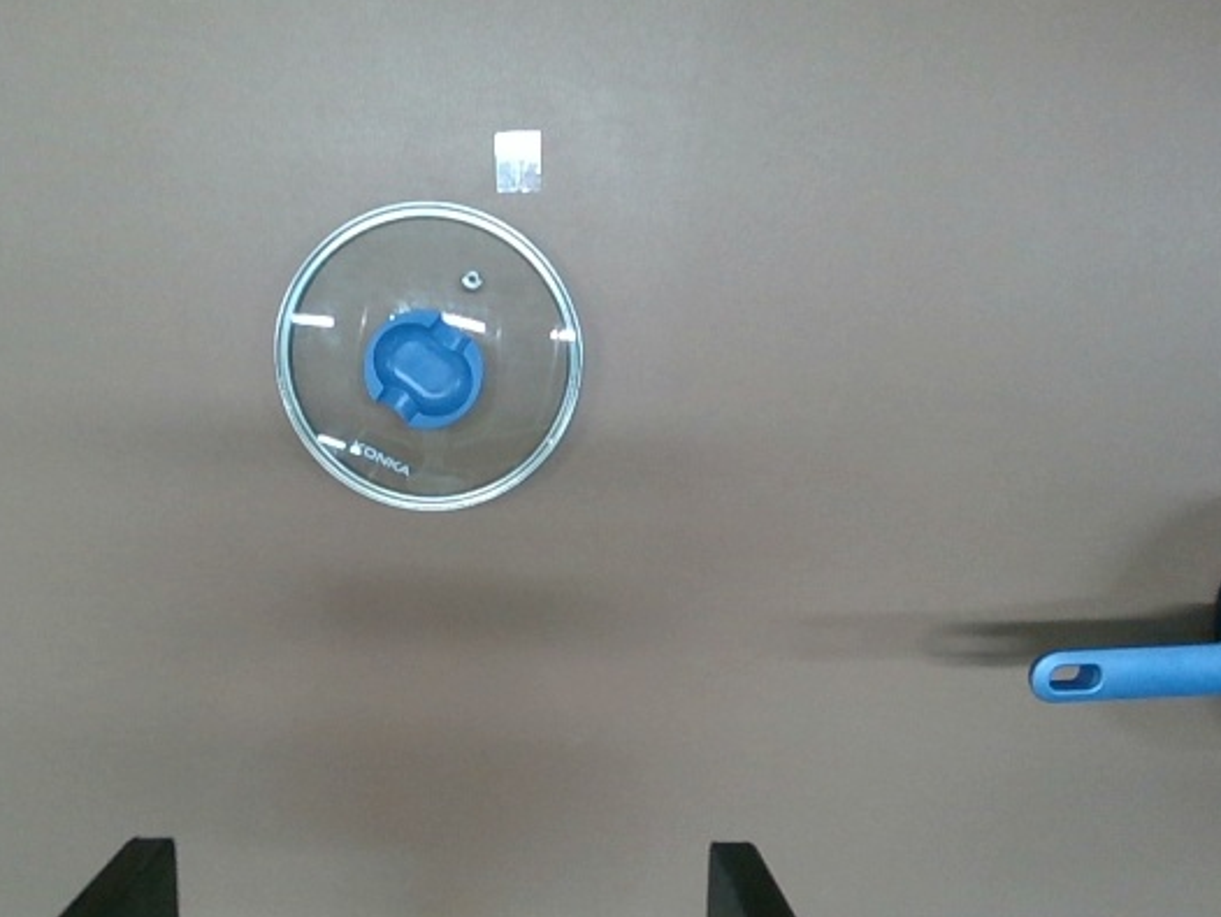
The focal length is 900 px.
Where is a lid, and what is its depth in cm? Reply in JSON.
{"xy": [428, 328], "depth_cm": 46.2}
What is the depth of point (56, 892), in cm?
59.3
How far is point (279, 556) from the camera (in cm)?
53.6
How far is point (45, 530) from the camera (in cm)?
52.8
